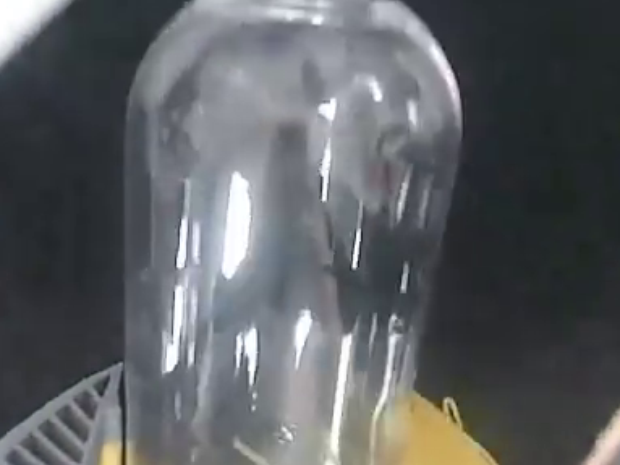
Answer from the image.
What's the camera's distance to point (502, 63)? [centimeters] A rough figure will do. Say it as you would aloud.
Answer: thirteen centimetres
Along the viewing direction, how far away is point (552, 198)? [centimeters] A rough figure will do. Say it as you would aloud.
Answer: fourteen centimetres
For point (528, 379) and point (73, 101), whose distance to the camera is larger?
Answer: point (528, 379)
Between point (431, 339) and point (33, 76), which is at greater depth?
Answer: point (431, 339)
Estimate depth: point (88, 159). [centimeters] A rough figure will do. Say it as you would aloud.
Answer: thirteen centimetres
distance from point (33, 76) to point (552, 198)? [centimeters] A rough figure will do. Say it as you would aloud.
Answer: nine centimetres
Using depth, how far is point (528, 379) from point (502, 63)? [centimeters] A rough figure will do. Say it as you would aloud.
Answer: six centimetres
